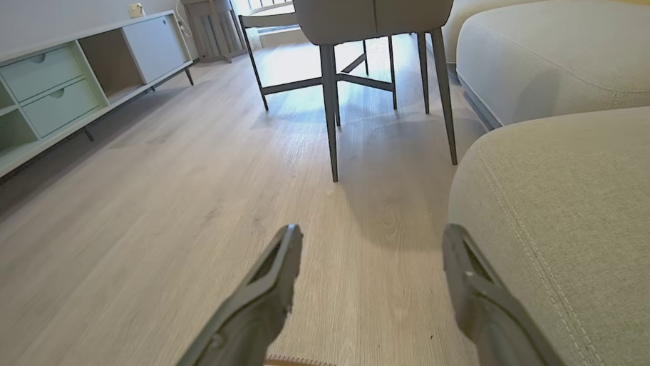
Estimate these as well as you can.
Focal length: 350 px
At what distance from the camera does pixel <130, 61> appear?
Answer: about 2.2 m
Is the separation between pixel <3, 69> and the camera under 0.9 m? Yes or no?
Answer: no
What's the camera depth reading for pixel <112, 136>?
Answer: about 2.1 m
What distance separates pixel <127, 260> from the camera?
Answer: about 1.0 m
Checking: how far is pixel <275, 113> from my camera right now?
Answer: about 1.9 m
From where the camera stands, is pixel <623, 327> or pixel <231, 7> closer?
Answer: pixel <623, 327>
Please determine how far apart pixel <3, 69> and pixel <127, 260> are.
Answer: about 1.1 m
